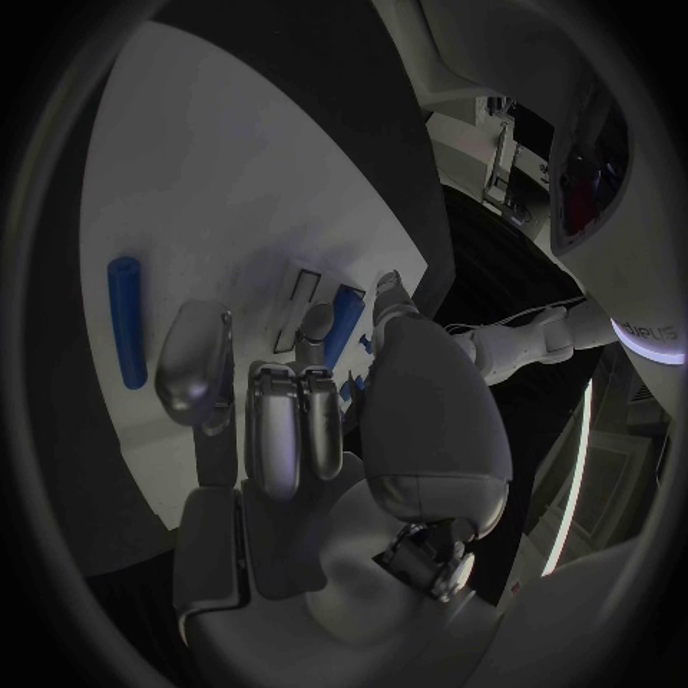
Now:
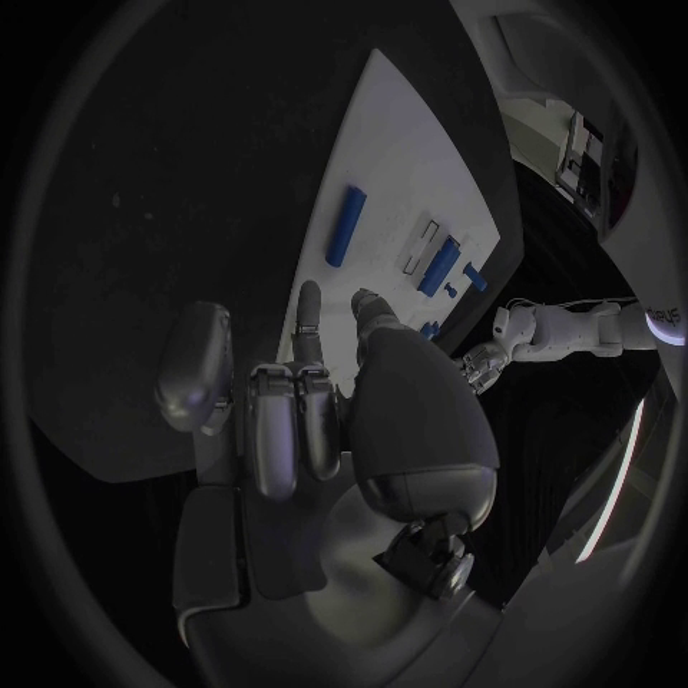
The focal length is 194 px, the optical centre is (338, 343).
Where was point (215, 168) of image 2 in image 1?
out of view
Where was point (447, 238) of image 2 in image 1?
[340, 289]
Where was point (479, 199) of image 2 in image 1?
[393, 222]
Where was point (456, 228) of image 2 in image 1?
[361, 267]
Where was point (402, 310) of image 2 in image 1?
hidden
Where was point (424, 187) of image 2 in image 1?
[282, 216]
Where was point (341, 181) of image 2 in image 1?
[108, 256]
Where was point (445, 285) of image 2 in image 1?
[358, 340]
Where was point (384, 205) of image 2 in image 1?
[203, 267]
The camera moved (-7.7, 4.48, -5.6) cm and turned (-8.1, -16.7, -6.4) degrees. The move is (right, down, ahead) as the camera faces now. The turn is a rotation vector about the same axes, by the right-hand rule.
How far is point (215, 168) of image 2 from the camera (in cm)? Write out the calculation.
Match in image 1: out of view, so can't triangulate
Depth by eye ≈ 7.9 cm
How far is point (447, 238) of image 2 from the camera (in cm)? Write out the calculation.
Match in image 1: (340, 289)
Lens distortion: too large to triangulate
Depth by eye ≈ 18.9 cm
